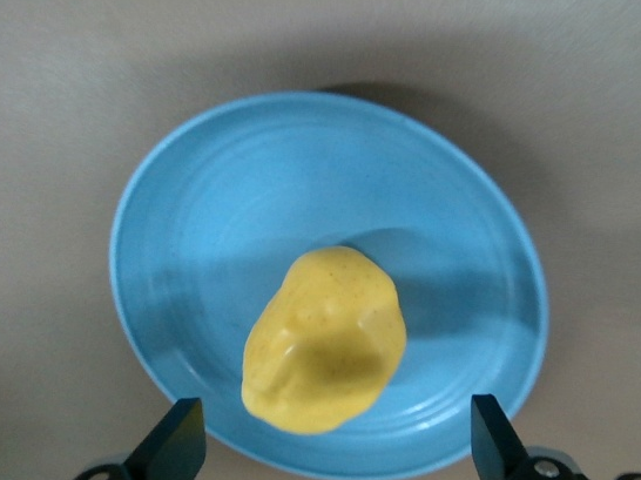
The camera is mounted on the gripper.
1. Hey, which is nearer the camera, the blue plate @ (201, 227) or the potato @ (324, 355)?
The potato
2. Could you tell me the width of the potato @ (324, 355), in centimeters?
6 centimeters
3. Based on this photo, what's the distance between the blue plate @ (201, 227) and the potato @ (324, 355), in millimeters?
87 millimeters
